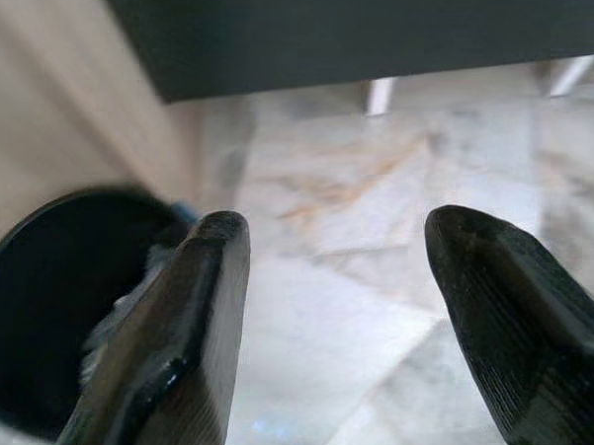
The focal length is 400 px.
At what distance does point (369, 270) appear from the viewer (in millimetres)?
731

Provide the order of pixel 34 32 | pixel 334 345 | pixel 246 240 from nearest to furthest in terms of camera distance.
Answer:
pixel 246 240
pixel 34 32
pixel 334 345

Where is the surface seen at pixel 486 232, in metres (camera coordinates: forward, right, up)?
(0.074, 0.035, -0.002)

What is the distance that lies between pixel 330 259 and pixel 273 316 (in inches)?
5.78

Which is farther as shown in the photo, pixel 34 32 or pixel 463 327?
pixel 34 32

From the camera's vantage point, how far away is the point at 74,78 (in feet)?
1.304

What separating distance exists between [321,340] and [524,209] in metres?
0.468

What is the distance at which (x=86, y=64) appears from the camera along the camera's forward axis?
0.407 meters

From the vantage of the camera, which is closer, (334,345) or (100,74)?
(100,74)

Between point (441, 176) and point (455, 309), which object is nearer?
point (455, 309)

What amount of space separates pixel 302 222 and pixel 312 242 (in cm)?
4.4

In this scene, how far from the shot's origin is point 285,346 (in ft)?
2.266

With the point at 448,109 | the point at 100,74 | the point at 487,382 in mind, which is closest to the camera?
the point at 487,382

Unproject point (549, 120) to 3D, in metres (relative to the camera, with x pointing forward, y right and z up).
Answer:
(0.814, 0.517, 0.209)

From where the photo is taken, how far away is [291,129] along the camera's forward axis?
82.4cm

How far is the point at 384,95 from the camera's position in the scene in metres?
0.828

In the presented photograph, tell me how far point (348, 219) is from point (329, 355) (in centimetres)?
25.1

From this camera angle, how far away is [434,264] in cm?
9.6

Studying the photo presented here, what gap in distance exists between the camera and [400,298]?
0.709 meters

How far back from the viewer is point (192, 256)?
0.070 m

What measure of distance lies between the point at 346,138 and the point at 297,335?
0.399 m

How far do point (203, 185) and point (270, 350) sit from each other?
345mm

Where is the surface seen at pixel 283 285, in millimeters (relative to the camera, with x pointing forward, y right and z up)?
(732, -26, -115)
